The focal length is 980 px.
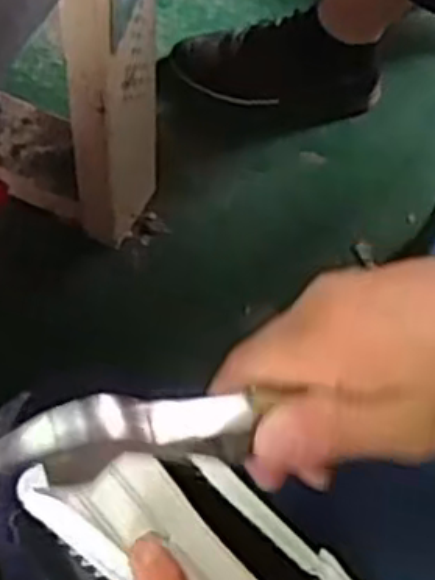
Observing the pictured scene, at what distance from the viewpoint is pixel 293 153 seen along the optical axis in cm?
121.3

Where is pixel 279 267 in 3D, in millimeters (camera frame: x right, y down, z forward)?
(71, -27, 1130)

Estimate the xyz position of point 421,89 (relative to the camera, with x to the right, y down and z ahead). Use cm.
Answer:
(26.2, -25.7, 124.3)

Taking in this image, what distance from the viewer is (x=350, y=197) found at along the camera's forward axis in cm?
118.7

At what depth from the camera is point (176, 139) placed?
1.250 m

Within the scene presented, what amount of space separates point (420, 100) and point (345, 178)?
0.488 feet

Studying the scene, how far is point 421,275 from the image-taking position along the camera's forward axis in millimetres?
380

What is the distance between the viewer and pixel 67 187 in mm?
1092

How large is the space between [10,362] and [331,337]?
2.295ft

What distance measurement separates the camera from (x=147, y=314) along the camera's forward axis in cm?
106.6

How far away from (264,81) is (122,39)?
402 millimetres

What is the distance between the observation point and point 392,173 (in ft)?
3.934

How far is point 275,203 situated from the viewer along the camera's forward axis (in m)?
1.173

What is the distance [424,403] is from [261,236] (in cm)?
80.8

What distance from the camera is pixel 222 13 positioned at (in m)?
1.357

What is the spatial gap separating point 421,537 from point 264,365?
0.388ft

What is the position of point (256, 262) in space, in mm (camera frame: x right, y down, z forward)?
(44, -32, 1127)
